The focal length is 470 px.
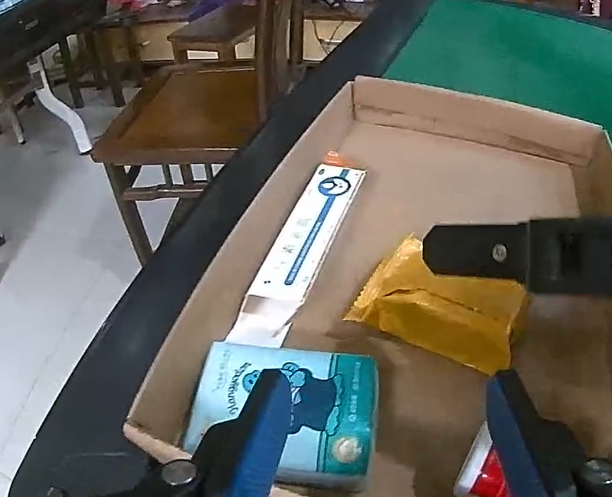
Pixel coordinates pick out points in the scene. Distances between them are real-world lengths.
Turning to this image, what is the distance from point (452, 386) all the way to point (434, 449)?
33mm

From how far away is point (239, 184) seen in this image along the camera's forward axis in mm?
332

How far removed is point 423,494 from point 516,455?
10.3cm

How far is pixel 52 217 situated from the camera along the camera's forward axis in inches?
62.50

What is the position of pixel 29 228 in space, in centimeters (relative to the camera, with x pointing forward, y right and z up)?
(155.9, -105.4, 7.8)

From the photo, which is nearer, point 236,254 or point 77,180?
point 236,254

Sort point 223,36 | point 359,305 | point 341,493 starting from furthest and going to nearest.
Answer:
point 223,36, point 359,305, point 341,493

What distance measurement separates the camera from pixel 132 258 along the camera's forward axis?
139.2 centimetres

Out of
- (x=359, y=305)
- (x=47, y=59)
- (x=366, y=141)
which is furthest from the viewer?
(x=47, y=59)

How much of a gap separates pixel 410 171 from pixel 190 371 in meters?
0.205

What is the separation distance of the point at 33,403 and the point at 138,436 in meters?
1.166

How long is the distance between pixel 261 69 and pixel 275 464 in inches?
30.32

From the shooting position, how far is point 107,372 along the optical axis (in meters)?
0.225

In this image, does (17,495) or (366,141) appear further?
(366,141)

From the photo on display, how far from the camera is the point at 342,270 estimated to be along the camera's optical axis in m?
0.259

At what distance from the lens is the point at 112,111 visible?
2.163 m

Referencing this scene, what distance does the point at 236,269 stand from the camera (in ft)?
0.761

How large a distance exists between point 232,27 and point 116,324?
153.3cm

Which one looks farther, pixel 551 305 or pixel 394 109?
pixel 394 109

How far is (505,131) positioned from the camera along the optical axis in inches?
12.92

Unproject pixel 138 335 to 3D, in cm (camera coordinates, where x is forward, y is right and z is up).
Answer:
(24.2, -9.2, -4.6)

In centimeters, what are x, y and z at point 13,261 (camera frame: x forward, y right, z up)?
(144.0, -104.9, -3.9)

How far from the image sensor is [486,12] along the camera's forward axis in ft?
2.044
